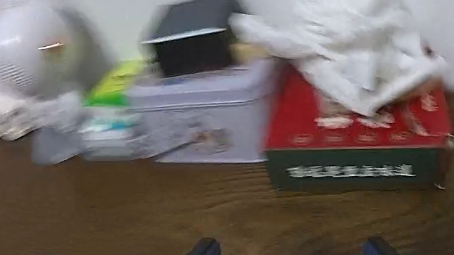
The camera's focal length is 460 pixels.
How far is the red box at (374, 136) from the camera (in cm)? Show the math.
Actual size ≈ 10.6 cm
Edge pixels: (267, 127), (453, 144)
Size in the image = √((453 - 267)² + (144 - 127)²) = 187 px
Distance from the camera = focal length × actual size / size in the image = 460 × 10.6 / 187 = 26.1 cm
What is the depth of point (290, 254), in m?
0.24
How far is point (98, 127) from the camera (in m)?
0.33
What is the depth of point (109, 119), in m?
0.32
